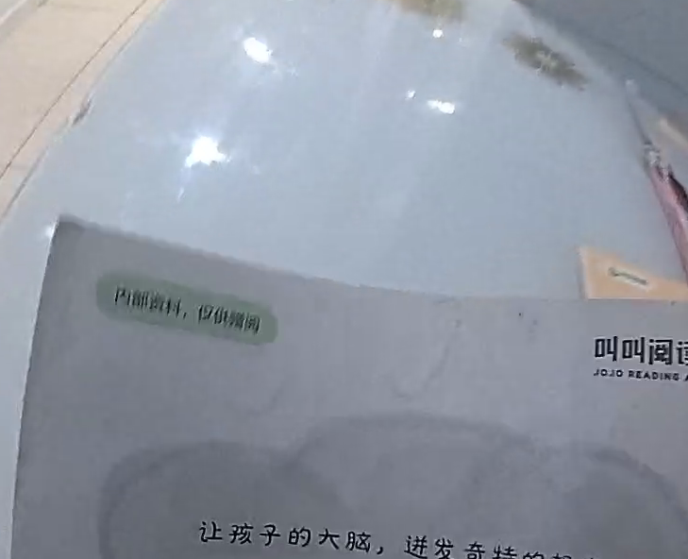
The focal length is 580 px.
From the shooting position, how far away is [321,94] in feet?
0.98

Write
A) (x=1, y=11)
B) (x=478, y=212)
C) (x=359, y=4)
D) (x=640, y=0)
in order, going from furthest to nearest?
(x=1, y=11)
(x=640, y=0)
(x=359, y=4)
(x=478, y=212)

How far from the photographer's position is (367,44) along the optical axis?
0.35m

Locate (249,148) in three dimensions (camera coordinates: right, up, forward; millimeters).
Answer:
(-41, 61, 259)

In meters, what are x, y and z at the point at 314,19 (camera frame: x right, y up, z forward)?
(-0.014, 0.172, 0.355)

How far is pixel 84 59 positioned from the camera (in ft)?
4.54

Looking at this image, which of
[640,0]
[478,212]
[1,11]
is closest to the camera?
[478,212]

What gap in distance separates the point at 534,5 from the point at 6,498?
1.840 feet

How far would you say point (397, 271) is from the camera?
0.774 ft

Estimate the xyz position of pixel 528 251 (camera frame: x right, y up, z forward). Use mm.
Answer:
(87, 16, 268)

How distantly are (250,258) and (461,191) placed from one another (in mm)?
116

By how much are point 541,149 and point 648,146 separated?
134mm

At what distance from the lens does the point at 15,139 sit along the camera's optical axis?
116.0cm

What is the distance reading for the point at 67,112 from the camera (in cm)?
124.6

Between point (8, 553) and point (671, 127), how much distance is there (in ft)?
1.77

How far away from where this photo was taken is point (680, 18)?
1.506 ft

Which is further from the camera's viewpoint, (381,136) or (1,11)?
(1,11)

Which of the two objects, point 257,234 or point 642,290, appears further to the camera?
point 642,290

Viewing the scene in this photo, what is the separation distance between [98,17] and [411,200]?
5.455ft

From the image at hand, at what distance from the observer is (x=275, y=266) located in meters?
0.22

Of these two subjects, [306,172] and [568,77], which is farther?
[568,77]

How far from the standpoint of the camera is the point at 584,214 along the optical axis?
30.4cm

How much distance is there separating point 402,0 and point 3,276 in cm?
35.4
